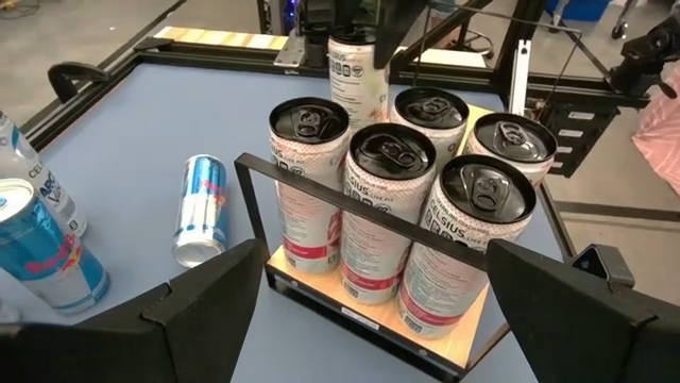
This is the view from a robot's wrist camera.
Checking alignment with the newest can seen at <480, 205>: does the arm go left or right? -> Right.
Does the end effector need a leftward or rightward shift to align with the blue can seen at <199, 244>? -> Left.
how much further forward from fingertips to the blue can seen at <199, 244> -> 0.208 metres.
